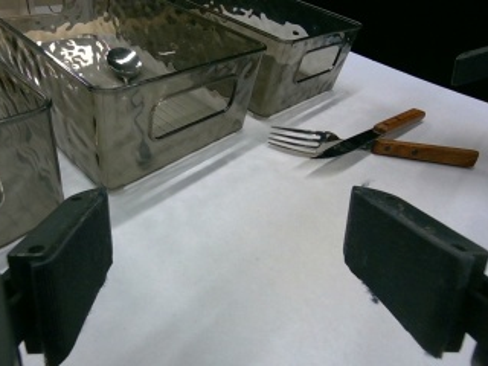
the spoon seen at 122,58 distance from lens: 34 centimeters.
the spoon seen at 122,58 physical width: 4 centimeters.
